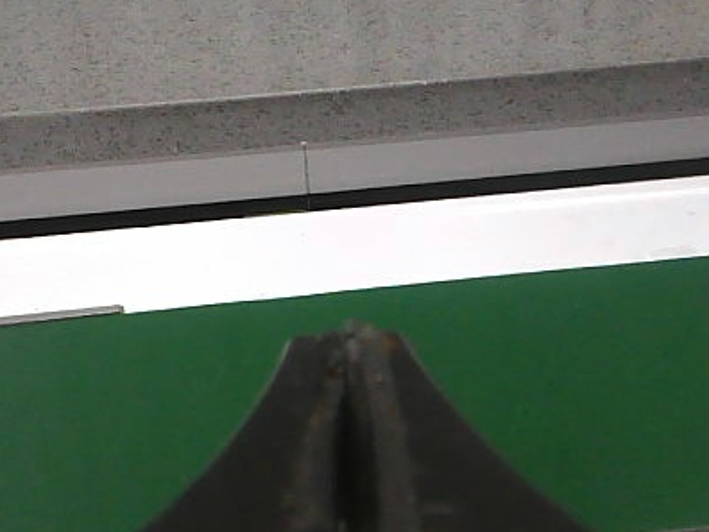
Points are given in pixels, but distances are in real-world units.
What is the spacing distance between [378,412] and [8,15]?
0.674 meters

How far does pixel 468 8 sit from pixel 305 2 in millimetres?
126

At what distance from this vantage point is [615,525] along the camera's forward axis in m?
0.337

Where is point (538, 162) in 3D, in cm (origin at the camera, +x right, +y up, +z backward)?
(13.0, 7.3, -61.8)

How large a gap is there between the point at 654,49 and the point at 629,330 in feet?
0.820

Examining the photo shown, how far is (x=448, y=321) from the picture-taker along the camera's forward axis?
423 mm

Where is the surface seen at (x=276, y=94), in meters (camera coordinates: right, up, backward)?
(-0.050, 0.110, -0.555)

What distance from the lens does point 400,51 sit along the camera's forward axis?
596mm

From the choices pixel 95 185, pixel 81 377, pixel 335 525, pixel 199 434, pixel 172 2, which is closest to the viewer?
pixel 335 525

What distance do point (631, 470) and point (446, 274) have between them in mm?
223

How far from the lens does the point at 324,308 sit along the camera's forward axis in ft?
1.425

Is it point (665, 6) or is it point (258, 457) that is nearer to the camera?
point (258, 457)

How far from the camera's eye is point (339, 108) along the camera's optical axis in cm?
56.5

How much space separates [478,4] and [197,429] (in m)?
0.409

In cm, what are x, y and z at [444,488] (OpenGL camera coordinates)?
(0.8, -2.0, -8.0)

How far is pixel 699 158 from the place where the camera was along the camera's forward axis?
2.065ft

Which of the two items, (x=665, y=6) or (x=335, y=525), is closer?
(x=335, y=525)

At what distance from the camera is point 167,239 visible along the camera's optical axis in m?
0.601

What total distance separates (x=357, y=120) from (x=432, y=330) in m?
0.201

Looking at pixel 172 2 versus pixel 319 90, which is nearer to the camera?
pixel 319 90

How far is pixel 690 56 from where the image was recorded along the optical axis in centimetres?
56.8

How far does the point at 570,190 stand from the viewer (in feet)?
2.050

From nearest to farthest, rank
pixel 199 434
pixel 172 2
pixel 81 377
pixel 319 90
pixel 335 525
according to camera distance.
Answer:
pixel 335 525
pixel 199 434
pixel 81 377
pixel 319 90
pixel 172 2
